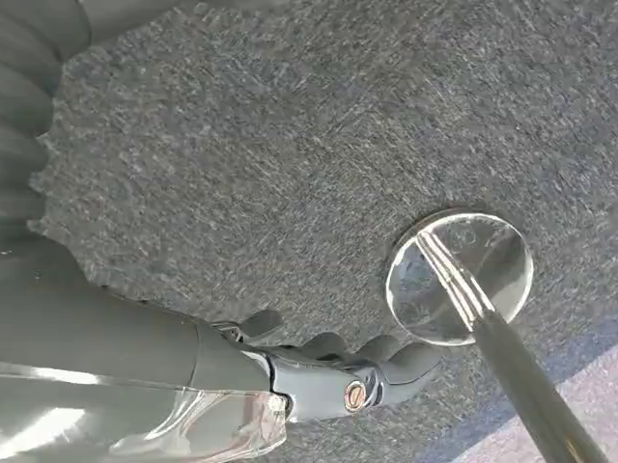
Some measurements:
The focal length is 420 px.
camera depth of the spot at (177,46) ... 70 centimetres
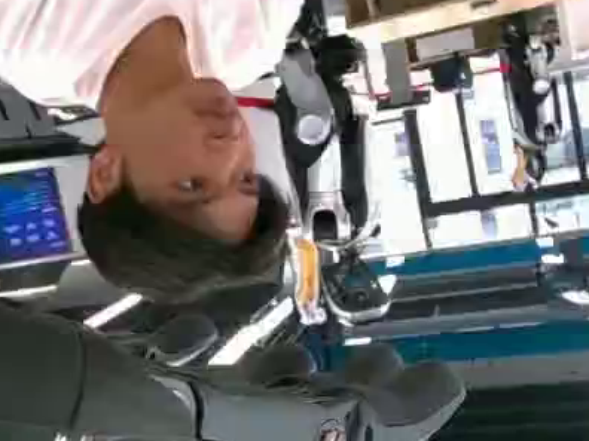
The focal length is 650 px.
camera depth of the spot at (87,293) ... 798 centimetres
